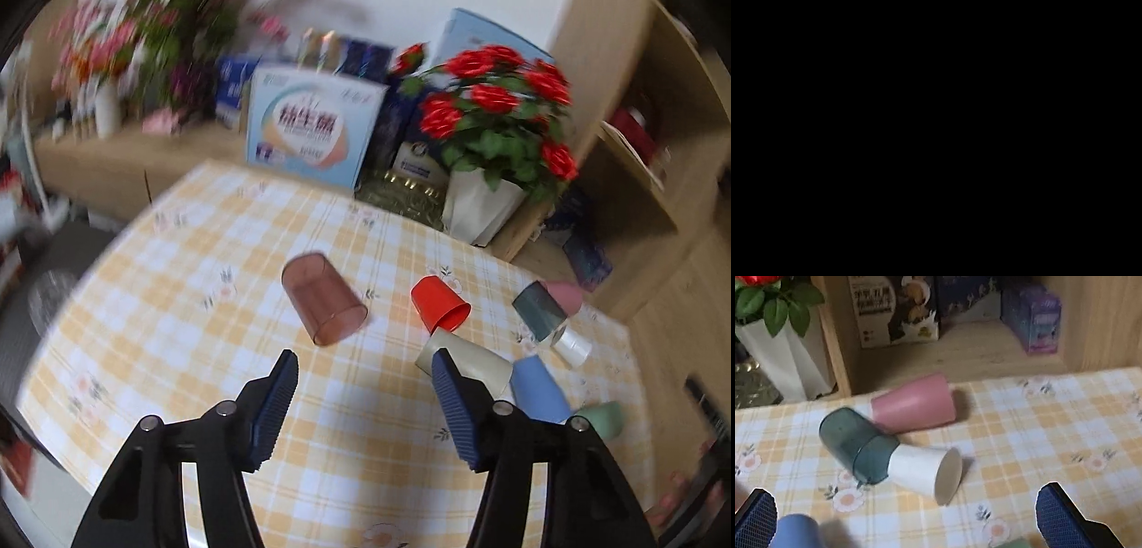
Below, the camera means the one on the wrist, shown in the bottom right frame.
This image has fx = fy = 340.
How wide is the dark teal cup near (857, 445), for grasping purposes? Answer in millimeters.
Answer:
63
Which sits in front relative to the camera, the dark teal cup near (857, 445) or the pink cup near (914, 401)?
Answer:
dark teal cup
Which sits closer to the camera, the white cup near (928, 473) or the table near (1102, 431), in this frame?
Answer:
white cup
